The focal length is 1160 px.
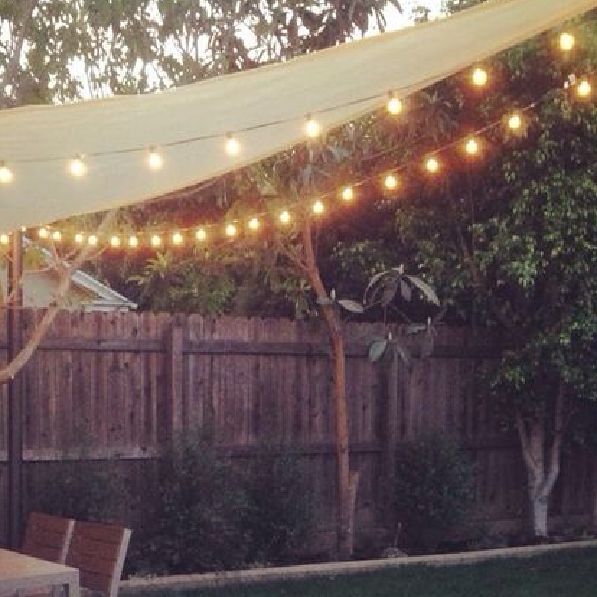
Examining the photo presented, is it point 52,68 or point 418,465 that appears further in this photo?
point 418,465

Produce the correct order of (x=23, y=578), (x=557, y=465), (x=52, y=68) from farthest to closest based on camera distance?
(x=557, y=465)
(x=52, y=68)
(x=23, y=578)

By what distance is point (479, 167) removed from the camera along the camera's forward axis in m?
9.52

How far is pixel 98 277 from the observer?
20611 mm

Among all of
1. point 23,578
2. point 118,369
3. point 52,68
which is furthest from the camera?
point 118,369

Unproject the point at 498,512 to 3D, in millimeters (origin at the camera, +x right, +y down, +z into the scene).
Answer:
(1728, 1857, 10043)

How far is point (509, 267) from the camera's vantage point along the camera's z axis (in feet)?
29.8

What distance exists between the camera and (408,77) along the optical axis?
4.09 meters

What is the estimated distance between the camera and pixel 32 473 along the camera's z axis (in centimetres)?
758

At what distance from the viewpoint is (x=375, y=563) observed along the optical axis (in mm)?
8316

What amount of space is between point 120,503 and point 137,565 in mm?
439

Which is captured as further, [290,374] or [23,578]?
[290,374]

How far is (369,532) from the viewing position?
9.19 m

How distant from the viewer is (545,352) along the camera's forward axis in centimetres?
934

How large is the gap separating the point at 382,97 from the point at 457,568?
4987mm

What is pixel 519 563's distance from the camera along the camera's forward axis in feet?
28.5

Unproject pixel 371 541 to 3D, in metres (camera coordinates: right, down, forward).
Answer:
(0.59, 1.95, 9.23)

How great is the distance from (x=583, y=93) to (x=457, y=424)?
542 cm

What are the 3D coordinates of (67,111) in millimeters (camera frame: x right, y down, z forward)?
(-842, -679, 4209)

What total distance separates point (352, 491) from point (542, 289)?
7.89 feet

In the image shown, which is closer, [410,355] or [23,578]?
[23,578]

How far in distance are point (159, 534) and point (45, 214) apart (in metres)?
3.58

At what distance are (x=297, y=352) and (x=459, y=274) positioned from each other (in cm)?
153
